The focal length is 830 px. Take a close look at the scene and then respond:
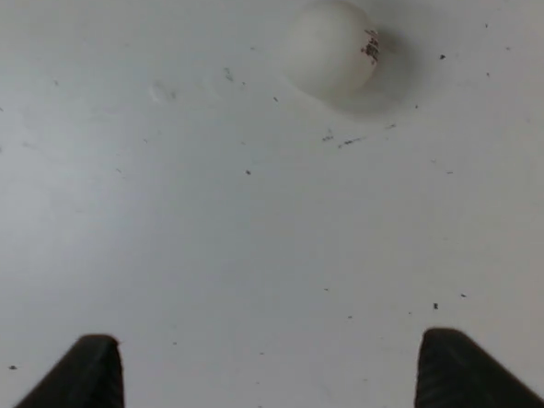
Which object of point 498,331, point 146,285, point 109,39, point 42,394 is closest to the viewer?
point 42,394

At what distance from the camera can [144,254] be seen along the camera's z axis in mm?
352

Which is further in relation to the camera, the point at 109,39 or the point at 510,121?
the point at 109,39

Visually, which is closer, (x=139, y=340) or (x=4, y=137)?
(x=139, y=340)

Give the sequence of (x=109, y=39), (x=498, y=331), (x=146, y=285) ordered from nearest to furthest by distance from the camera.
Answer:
1. (x=498, y=331)
2. (x=146, y=285)
3. (x=109, y=39)

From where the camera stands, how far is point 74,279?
0.355m

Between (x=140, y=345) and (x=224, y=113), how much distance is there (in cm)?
10.4

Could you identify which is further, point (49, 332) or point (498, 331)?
point (49, 332)

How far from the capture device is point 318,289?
0.338 metres

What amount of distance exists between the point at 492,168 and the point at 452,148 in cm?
1.7

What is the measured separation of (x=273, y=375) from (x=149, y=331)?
0.055 metres

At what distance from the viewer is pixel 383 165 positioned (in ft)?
1.128

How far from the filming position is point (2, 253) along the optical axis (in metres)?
0.363

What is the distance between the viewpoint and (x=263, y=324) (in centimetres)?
33.9

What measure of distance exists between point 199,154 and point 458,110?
0.110 m

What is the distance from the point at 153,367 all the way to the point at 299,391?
61mm

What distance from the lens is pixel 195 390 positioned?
1.108 ft

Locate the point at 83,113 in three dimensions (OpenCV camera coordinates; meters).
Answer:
(-0.085, -0.041, 0.371)

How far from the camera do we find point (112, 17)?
379 mm

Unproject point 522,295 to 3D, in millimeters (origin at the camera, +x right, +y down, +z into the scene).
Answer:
(95, 35, 325)

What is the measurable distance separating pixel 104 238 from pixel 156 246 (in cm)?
2.4

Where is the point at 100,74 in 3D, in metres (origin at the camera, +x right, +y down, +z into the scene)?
(-0.078, -0.059, 0.374)

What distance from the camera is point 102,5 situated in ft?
1.252
